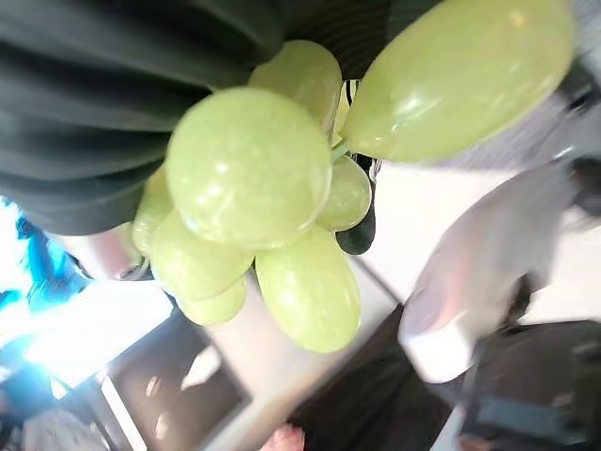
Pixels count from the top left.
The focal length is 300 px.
Question: What's the depth of the surface at [351, 39] in this frame?
Answer: It's roughly 2.9 inches from the lens.

Question: How far from the camera would you say the surface at [303, 95] is?
Answer: It's 2.9 inches away.

Question: How far is the surface at [218, 214] to the surface at [375, 108]?
Answer: It's about 1.8 inches.

Question: Tell me the distance between the surface at [351, 39] and the surface at [127, 167].
Answer: 2.4 inches or so.

Question: What's the range from the camera to the surface at [375, 108]?
Answer: Its depth is about 2.7 inches.

Question: the depth at the surface at [127, 167]?
Answer: 2.7 inches, roughly.

Question: Quick sanity check: the surface at [315, 212] more than 5.4 inches out from the camera?
Answer: No

Question: Measure how far the surface at [315, 212] and the surface at [303, 95] are from each other.
Answer: Roughly 1.3 inches in a straight line.

